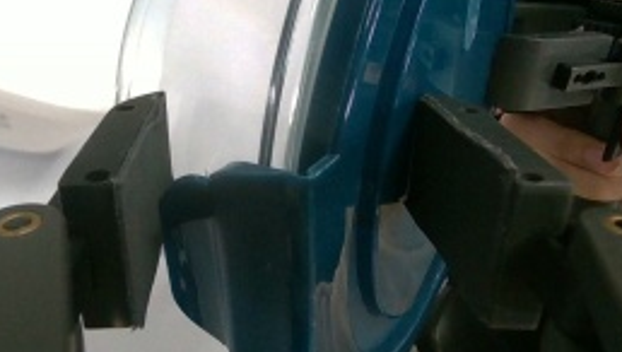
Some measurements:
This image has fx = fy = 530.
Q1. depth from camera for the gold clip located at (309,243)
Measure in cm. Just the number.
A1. not in frame

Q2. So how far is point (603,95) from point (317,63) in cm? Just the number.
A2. 15.3

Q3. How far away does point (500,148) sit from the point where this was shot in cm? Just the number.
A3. 9.0

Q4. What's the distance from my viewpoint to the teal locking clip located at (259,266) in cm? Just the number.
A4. 8.9

